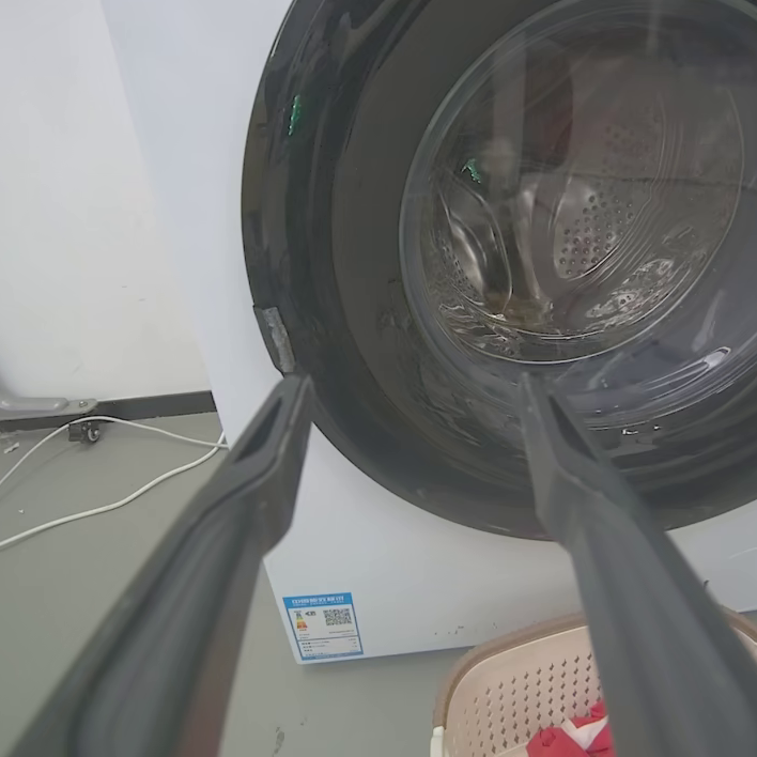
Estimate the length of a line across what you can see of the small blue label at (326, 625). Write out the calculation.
True size ≈ 7.1 cm
Edge pixels: (292, 629), (356, 623)
Size in pixels = √((356 − 292)² + (629 − 623)²) = 64 px
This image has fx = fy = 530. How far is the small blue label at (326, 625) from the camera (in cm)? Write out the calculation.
Depth = focal length × true size / size in pixels = 530 × 7.1 / 64 = 58.8 cm
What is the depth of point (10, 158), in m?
0.852
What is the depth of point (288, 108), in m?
0.291
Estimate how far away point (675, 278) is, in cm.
43.9
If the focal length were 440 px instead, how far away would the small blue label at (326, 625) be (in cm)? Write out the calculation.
Depth = focal length × true size / size in pixels = 440 × 7.1 / 64 = 48.8 cm
